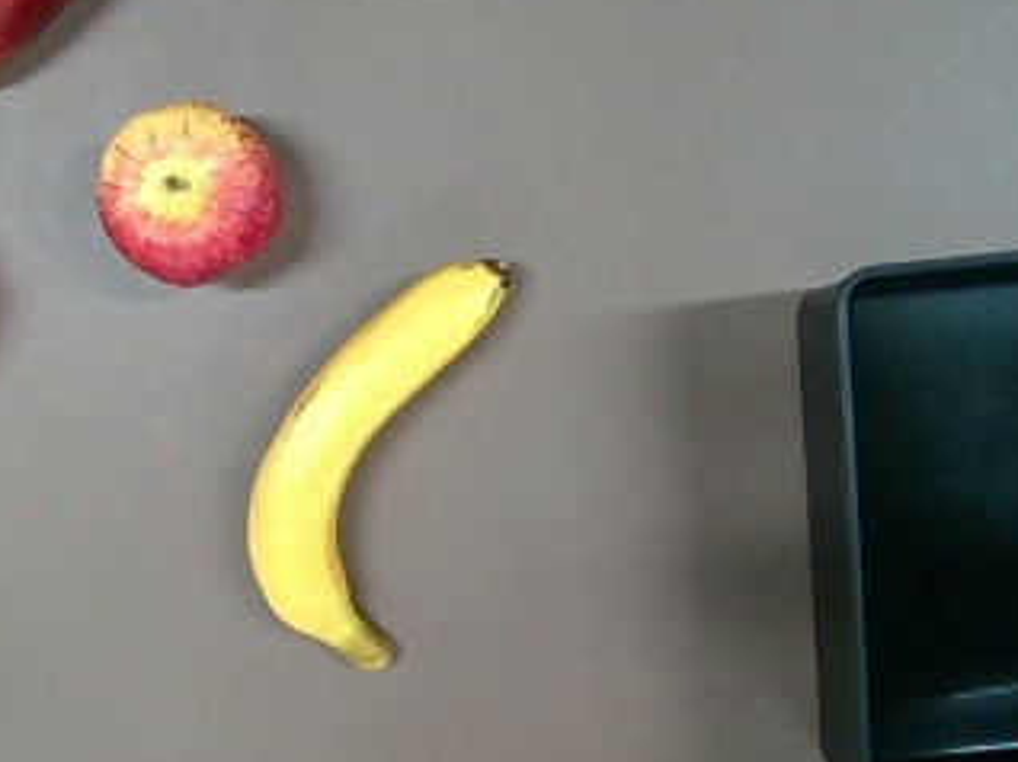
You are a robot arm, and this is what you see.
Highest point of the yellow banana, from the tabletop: 0.037 m
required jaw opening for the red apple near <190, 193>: 0.071 m
